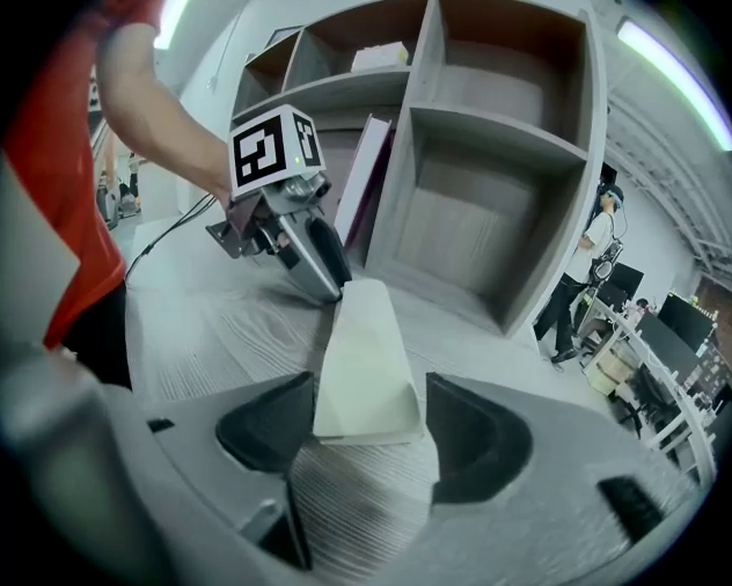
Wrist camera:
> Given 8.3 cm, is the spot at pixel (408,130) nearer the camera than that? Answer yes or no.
No.
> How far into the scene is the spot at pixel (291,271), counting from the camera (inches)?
6.7 in from the camera.
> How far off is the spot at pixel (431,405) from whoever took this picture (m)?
Roughly 0.086 m from the viewpoint.
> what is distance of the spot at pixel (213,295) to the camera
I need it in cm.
Somewhere near 19.4 cm.
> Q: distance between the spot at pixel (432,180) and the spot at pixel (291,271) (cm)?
Close to 32.9 cm.
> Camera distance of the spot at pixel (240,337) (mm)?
The spot at pixel (240,337) sits about 157 mm away.
